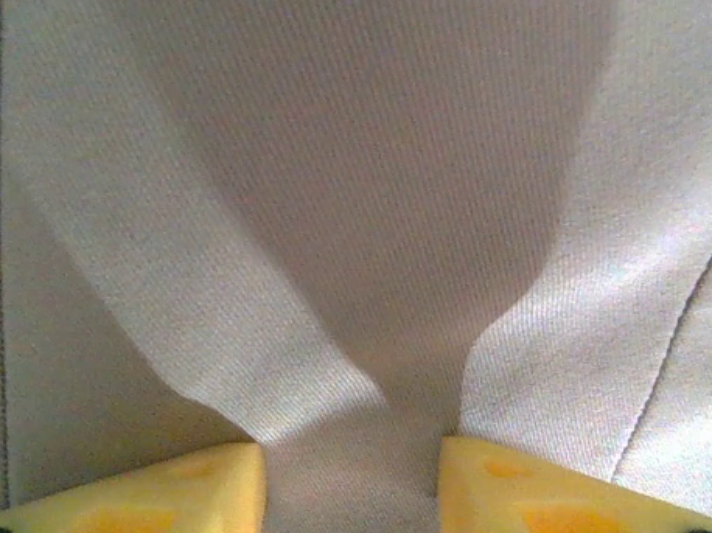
How should I move — left/right, up/down — so the gripper aims at the cloth near [352, 167]?
0.1 cm right; 4.7 cm up

what is distance of the cloth near [352, 167] to the camera
7.7 cm

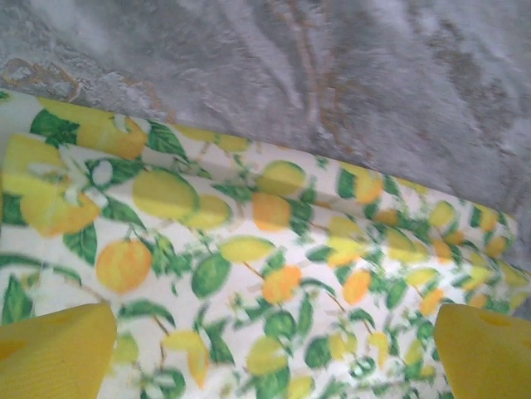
what is distance of the lemon-print skirt near [262, 270] to the camera
16.2 cm

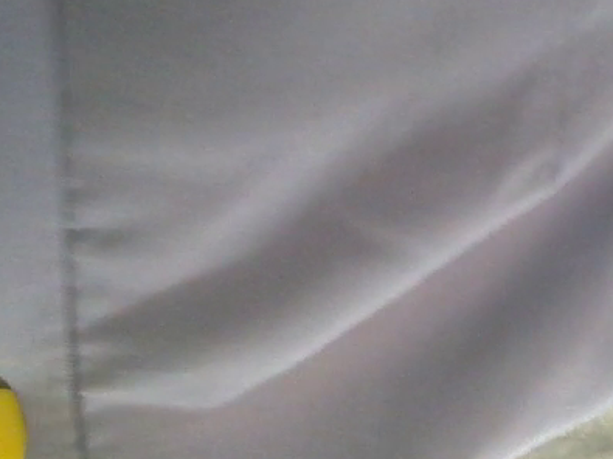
what is distance of the cloth near [317, 154] to the camera
11.0 cm

